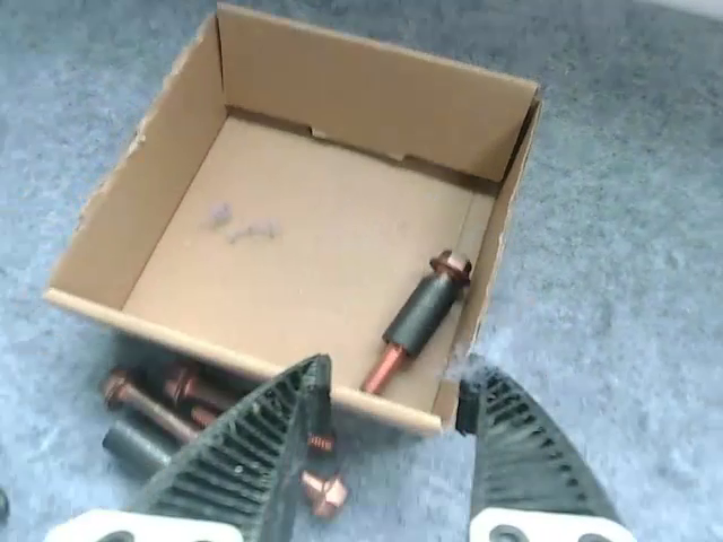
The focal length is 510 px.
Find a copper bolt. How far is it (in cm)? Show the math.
Location: (119, 388)
Endpoints: (106, 380), (179, 441)
Span in the image = sqrt((179 - 106)^2 + (441 - 380)^2) = 95 px
Physical span ≈ 3.9 cm
Depth = focal length * physical span / span in the image = 510 * 3.9 / 95 = 20.9 cm
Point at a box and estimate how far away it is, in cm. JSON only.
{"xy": [380, 153], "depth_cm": 25.8}
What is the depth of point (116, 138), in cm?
27.1
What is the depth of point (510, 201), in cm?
19.8
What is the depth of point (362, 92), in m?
0.24
